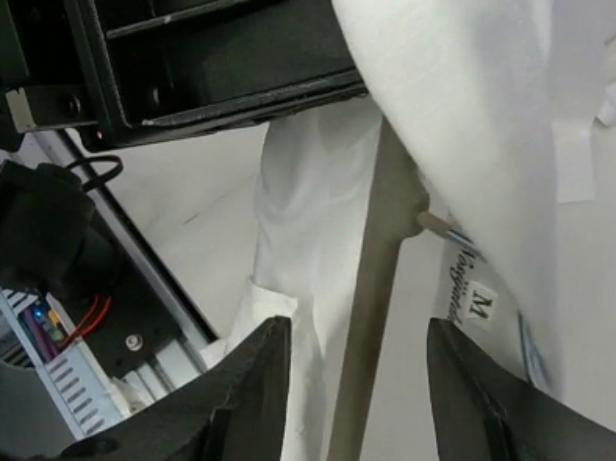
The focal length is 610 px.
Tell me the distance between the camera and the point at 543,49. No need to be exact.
0.12 metres

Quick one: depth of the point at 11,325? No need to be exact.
0.56 metres

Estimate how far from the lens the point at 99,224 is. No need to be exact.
0.56 metres

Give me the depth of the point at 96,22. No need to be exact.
0.14 metres

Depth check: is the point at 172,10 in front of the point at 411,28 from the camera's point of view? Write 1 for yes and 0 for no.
0

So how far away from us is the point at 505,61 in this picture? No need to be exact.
0.11 metres

